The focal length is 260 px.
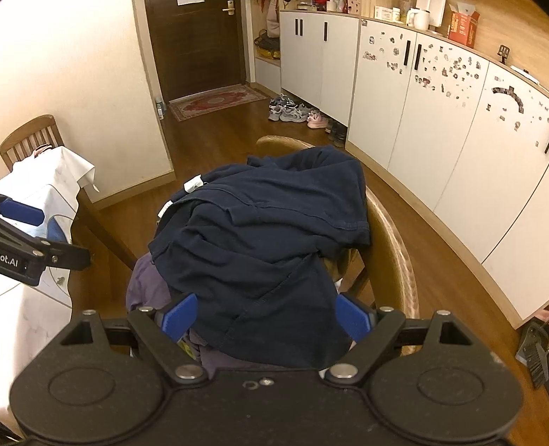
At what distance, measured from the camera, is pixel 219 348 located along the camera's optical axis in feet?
0.90

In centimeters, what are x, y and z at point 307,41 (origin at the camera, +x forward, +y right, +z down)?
(171.4, 25.8, -142.5)

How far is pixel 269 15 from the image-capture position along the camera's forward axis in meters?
2.12

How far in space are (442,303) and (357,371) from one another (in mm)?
1292

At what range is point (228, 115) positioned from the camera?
7.528ft

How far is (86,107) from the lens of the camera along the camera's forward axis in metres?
1.07

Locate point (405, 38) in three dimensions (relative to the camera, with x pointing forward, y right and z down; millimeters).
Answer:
(992, 672, -956)

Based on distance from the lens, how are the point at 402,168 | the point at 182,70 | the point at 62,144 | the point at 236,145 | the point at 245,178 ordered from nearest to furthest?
the point at 245,178 → the point at 62,144 → the point at 402,168 → the point at 236,145 → the point at 182,70

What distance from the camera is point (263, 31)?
2.37m

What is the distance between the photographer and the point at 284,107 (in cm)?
216.3

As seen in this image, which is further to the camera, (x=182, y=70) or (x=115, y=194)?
(x=182, y=70)

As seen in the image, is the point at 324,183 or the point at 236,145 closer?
the point at 324,183

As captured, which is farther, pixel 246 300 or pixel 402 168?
pixel 402 168

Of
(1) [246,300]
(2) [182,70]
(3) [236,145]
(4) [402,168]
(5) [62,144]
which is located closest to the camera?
(1) [246,300]

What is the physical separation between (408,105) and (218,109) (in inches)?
70.60

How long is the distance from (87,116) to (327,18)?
5.351 ft

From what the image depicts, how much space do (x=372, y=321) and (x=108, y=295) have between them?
1.38m

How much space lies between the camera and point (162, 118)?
2320 millimetres

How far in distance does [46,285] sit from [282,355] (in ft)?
1.46

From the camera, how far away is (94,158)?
129.4 cm

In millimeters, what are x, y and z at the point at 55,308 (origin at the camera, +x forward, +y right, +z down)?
(346, -406, 151)

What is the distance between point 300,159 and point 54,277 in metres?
0.53

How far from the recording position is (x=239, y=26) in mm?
2325
